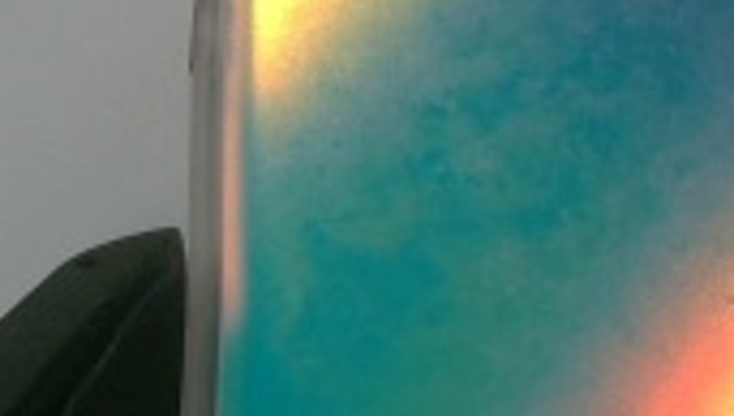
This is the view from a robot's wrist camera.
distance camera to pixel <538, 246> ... 9.0 cm
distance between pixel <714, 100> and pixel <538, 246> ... 2.5 cm
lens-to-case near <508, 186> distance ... 9.3 cm
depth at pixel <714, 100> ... 9.4 cm
